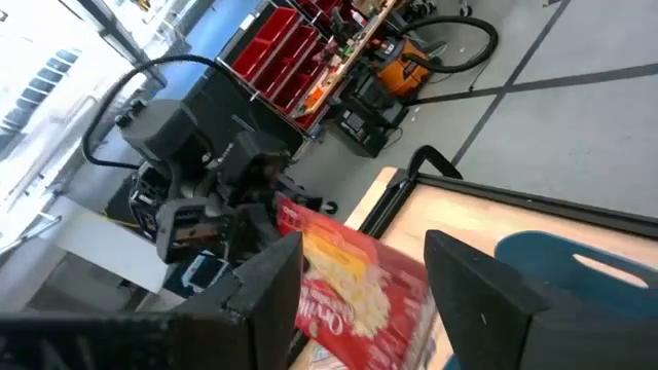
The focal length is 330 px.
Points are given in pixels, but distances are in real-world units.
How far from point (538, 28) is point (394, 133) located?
4.200 feet

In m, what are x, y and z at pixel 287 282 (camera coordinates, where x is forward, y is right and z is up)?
(0.083, -0.011, -0.024)

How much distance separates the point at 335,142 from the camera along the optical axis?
13.600 feet

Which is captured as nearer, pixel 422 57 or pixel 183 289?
pixel 183 289

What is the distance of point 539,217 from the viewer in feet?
1.584

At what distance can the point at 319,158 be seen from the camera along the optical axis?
13.880ft

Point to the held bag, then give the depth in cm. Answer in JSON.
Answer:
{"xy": [359, 272], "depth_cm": 25.1}

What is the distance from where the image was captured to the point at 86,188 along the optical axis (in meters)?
4.351

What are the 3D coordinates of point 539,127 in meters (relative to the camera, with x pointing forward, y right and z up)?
(1.703, 1.079, 0.306)

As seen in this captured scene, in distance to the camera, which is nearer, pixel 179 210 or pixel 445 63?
pixel 179 210

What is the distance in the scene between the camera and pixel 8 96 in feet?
10.673

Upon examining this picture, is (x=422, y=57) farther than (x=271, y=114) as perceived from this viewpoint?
No

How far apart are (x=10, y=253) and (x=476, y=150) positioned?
5.418 metres

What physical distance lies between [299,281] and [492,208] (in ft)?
1.777

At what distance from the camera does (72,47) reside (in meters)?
3.517

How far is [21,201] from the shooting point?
13.447ft

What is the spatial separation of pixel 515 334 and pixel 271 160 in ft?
0.933

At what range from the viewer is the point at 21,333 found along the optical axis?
36 millimetres
